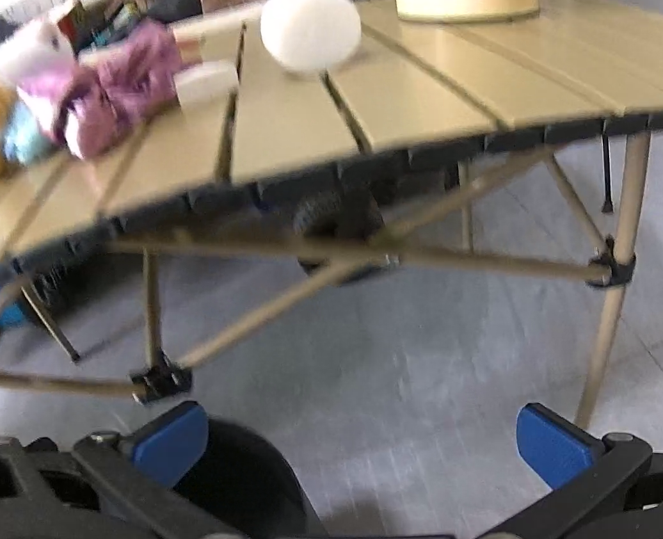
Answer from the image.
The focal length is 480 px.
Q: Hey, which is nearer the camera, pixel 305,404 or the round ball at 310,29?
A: Pretty sure it's the round ball at 310,29.
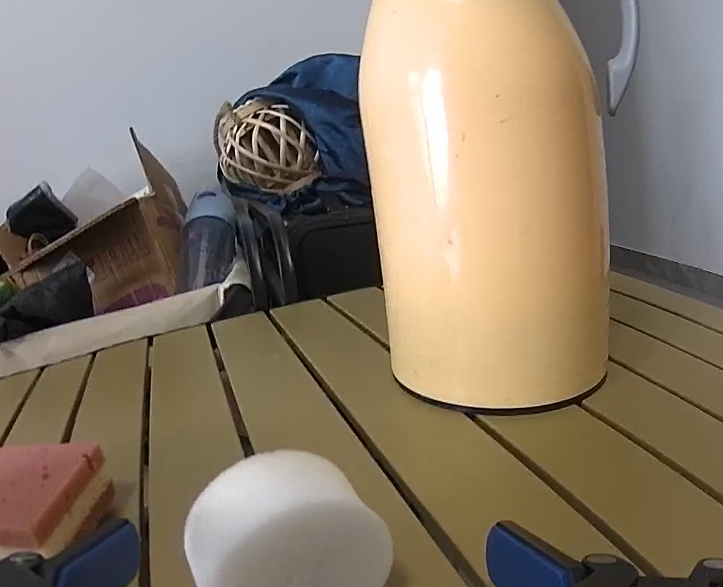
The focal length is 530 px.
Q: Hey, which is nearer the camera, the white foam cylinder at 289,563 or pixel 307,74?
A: Pretty sure it's the white foam cylinder at 289,563.
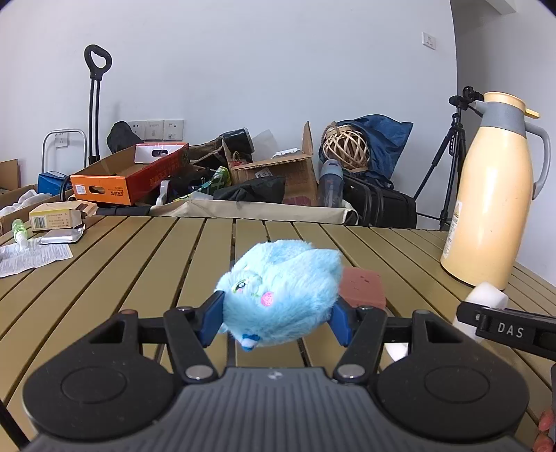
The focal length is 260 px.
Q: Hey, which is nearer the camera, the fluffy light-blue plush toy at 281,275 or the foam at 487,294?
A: Pretty sure it's the fluffy light-blue plush toy.
